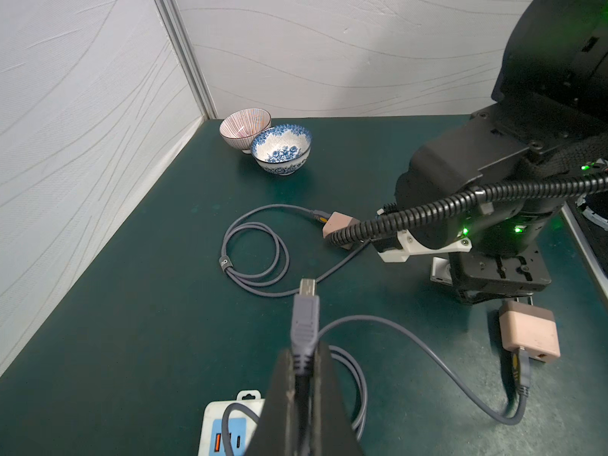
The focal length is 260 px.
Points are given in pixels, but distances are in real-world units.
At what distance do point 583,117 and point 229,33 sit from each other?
0.65m

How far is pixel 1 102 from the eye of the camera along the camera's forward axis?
12.49 inches

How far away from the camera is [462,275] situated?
0.24 meters

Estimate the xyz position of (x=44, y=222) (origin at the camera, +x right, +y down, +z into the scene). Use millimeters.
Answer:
(-406, -9, 379)

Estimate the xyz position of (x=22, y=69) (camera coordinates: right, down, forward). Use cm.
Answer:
(-39.7, -20.9, 33.3)

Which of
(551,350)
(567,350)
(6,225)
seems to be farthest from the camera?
(6,225)

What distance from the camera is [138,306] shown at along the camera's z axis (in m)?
0.37

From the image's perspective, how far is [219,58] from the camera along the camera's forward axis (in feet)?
2.03

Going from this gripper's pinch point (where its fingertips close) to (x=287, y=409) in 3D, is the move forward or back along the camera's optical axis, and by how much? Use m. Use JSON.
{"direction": "back", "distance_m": 0.028}

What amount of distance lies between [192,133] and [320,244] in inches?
19.73

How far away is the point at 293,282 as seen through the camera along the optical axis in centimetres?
36.5

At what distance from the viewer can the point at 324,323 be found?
326mm

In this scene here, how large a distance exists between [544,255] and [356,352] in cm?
27.3

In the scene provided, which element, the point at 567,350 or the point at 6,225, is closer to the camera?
the point at 567,350

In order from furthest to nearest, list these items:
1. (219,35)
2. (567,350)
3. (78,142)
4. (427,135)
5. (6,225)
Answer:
(219,35) > (427,135) > (78,142) > (6,225) > (567,350)

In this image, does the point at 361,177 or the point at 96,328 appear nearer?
the point at 96,328

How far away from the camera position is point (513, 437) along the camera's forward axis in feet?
0.81

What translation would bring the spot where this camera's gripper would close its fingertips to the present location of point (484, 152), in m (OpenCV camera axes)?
(0.109, -0.089, 0.056)

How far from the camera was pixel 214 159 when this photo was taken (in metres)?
0.57

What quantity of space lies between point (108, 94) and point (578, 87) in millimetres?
623

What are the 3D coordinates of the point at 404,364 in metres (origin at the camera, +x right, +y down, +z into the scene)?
(0.109, 0.139, 0.290)

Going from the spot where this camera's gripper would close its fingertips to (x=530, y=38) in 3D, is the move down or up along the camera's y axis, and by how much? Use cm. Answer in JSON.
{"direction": "up", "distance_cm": 15.2}

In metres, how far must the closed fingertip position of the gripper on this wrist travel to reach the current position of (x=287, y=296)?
0.26

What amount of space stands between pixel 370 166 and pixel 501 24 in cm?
33.3

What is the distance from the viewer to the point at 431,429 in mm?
256

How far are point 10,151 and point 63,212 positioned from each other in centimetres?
10.4
